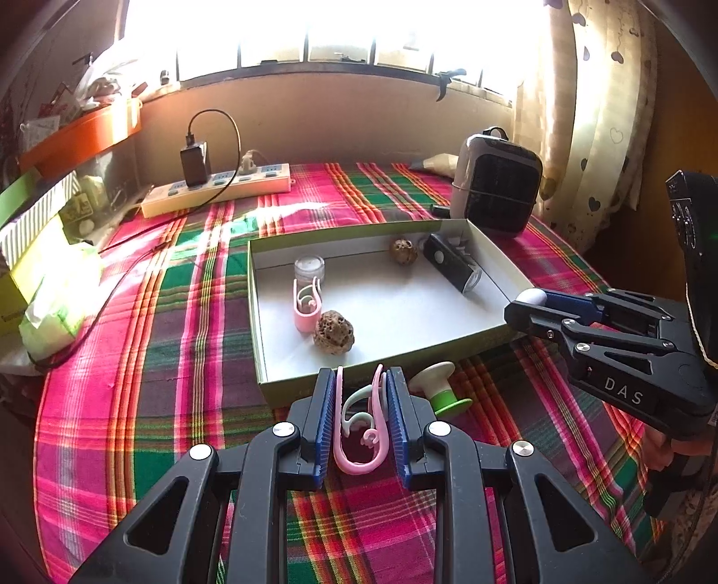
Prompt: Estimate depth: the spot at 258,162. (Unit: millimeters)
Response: Roughly 506mm.

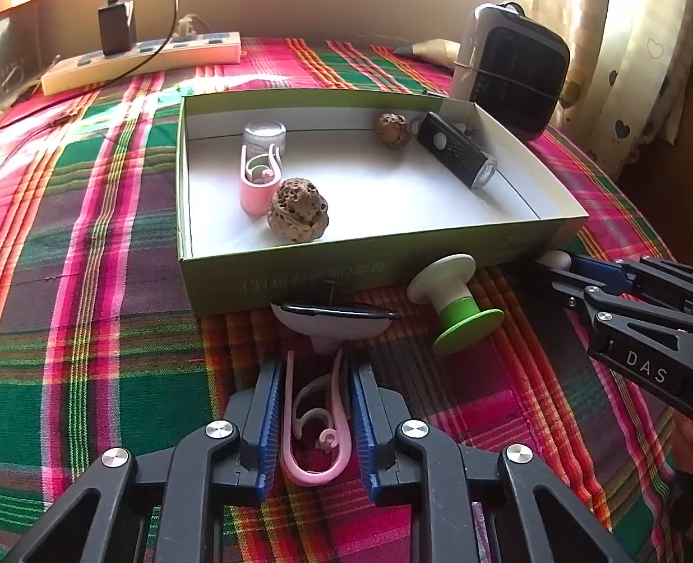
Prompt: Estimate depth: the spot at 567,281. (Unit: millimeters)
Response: Roughly 157mm.

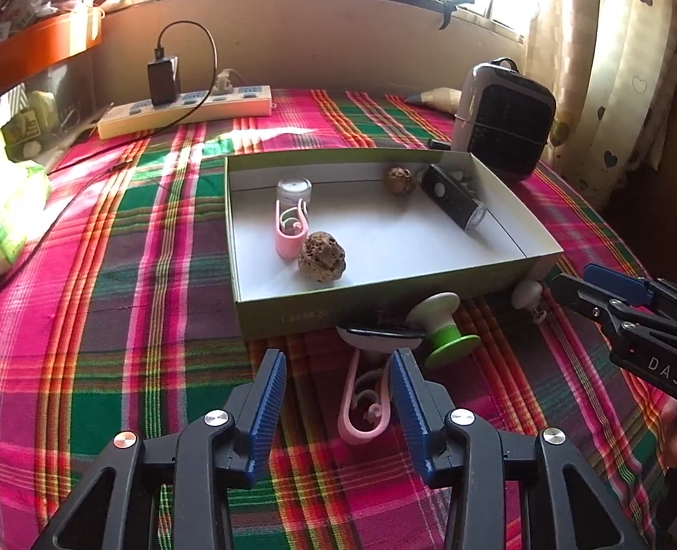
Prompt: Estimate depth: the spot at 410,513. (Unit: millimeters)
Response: Roughly 115mm.

